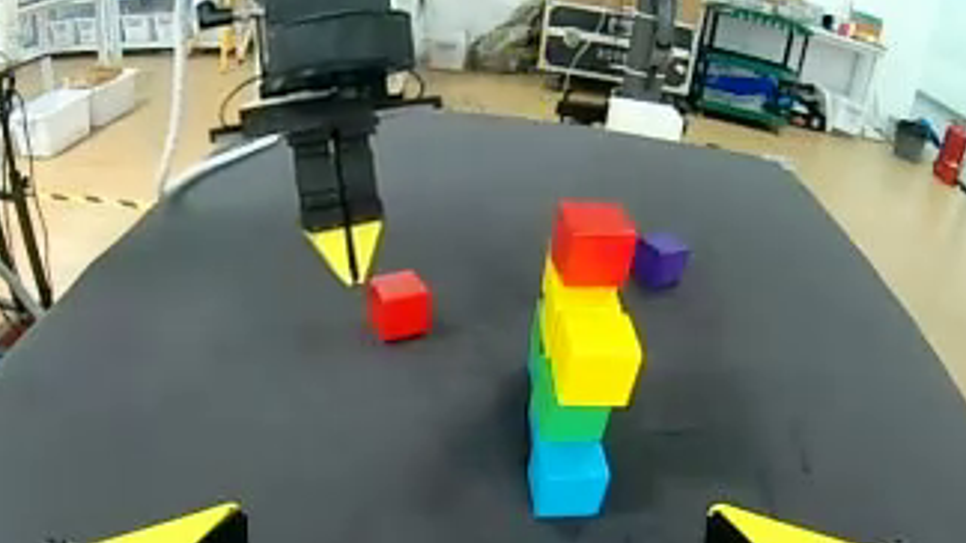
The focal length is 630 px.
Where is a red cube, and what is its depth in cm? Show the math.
Position in the image: (594, 234)
Edges: (589, 283), (595, 203)
Size in the image = √((595 − 589)² + (283 − 203)²) = 80 px
Actual size ≈ 3.7 cm
Distance = focal length × actual size ÷ size in the image = 630 × 3.7 ÷ 80 = 29.1 cm
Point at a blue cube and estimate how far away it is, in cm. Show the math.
Position in the image: (570, 478)
Edges: (529, 478), (606, 478)
Size in the image = 606 − 529 = 77 px
Actual size ≈ 3.5 cm
Distance = focal length × actual size ÷ size in the image = 630 × 3.5 ÷ 77 = 28.6 cm
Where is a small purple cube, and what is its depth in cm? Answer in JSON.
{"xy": [663, 258], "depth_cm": 46.0}
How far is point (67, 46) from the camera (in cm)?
384.0
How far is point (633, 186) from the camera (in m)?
0.633
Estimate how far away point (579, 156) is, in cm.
68.4
